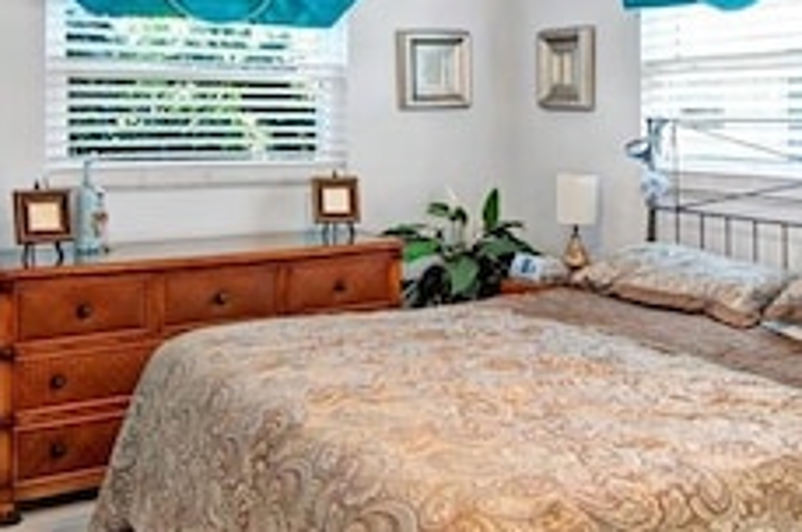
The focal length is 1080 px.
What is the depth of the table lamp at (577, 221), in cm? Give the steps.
Edges: (577, 173), (577, 271)
True size ≈ 40.4 cm
Size in pixels = 271 - 173 = 98 px
Depth = focal length · true size / size in pixels = 1080 · 40.4 / 98 = 445.2 cm
